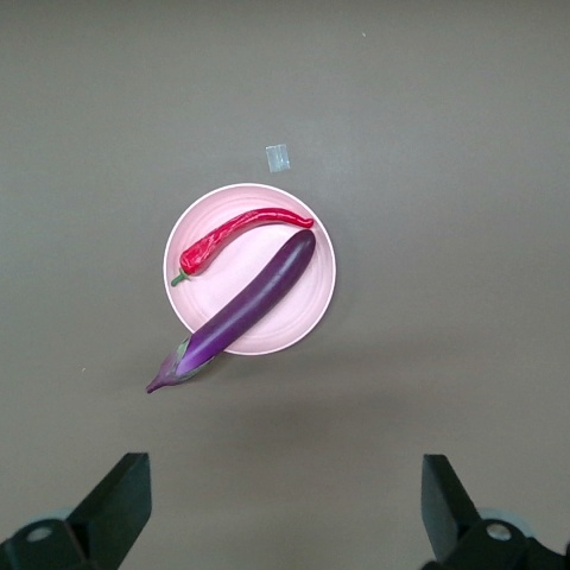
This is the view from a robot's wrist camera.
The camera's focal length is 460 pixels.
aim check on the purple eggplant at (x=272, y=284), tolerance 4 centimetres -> No
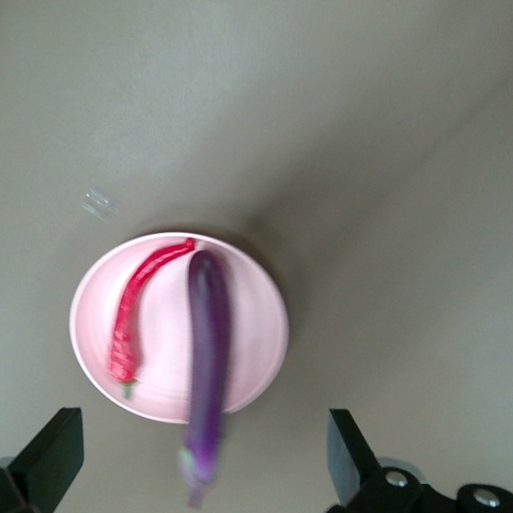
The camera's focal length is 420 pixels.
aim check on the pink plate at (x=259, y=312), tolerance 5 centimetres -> Yes
